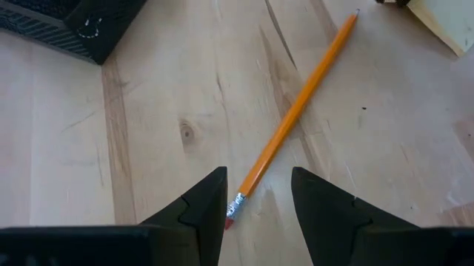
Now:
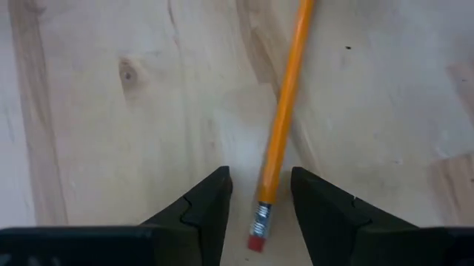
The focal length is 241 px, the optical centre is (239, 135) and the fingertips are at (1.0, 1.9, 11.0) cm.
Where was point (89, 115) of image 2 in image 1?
[158, 165]
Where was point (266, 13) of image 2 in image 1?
[294, 81]
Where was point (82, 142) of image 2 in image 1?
[152, 187]
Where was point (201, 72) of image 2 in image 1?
[243, 129]
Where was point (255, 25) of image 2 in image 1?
[286, 91]
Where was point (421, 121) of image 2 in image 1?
[432, 172]
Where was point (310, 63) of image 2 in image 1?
[332, 121]
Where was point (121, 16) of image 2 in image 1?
[182, 87]
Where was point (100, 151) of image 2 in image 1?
[166, 193]
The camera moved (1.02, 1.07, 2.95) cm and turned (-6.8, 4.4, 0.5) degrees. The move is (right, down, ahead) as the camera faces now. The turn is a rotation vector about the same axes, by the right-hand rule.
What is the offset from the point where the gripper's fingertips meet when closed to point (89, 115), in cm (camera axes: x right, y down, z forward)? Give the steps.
Match in image 1: (158, 165)
Lens distortion: small
Corrected for the turn = (158, 165) rotated by (6.8, -4.4, -0.5) degrees = (138, 137)
Parallax in x = 138 - 89 = 49 px
Pixels from centre = 138 - 239 = -101 px
Depth = (focal length * move right - pixels from centre * move ahead) / parallax = (241 * 1.02 - (-101) * 2.95) / 49 = (245.82 - (-297.95)) / 49 = 543.77 / 49 = 11.1 cm
Right of the camera = (x - centre x) * depth / focal length = (89 - 239) * 11.1 / 241 = -6.9 cm
Down from the camera = (y - centre y) * depth / focal length = (115 - 135) * 11.1 / 241 = -0.9 cm
Offset = (right, down, depth) - fingertips = (-6.9, -0.9, 11.1) - (1.0, 1.9, 11.0) = (-7.9, -2.8, 0.1) cm
If I closed now, would that point be between the fingertips? no
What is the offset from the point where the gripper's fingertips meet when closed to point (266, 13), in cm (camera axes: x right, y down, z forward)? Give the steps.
Match in image 1: (294, 81)
Lens distortion: small
Corrected for the turn = (294, 81) rotated by (6.8, -4.4, -0.5) degrees = (276, 51)
Parallax in y = 51 - 13 = 38 px
Pixels from centre = 51 - 135 = -84 px
Depth = (focal length * move down - pixels from centre * move ahead) / parallax = (241 * 1.07 - (-84) * 2.95) / 38 = (257.87 - (-247.8)) / 38 = 505.67 / 38 = 13.3 cm
Right of the camera = (x - centre x) * depth / focal length = (266 - 239) * 13.3 / 241 = 1.5 cm
Down from the camera = (y - centre y) * depth / focal length = (13 - 135) * 13.3 / 241 = -6.7 cm
Offset = (right, down, depth) - fingertips = (1.5, -6.7, 13.3) - (1.0, 1.9, 11.0) = (0.5, -8.6, 2.3) cm
If I closed now, would that point be between the fingertips? no
